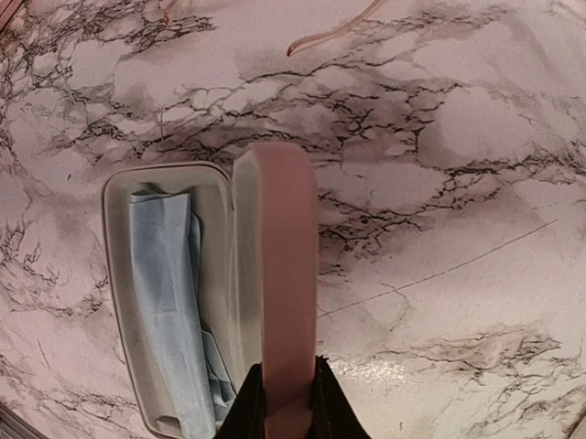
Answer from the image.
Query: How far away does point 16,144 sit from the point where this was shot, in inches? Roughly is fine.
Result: 8
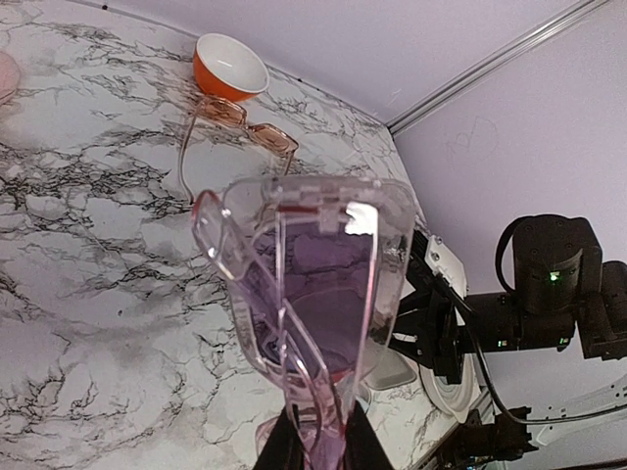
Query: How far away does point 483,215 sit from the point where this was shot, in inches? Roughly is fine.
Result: 28
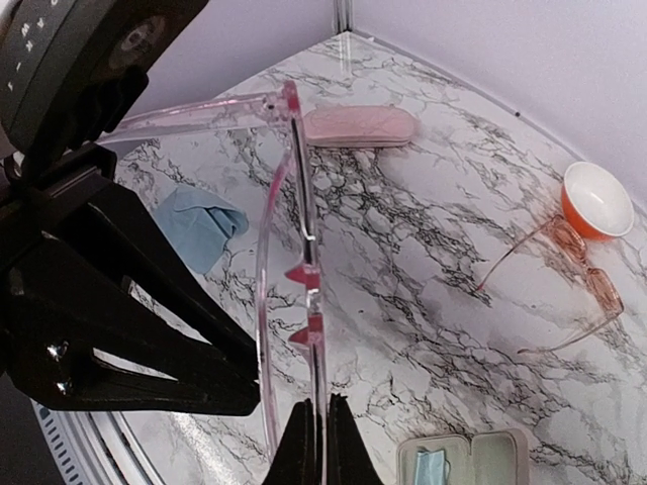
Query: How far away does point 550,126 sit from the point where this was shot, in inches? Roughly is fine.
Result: 19
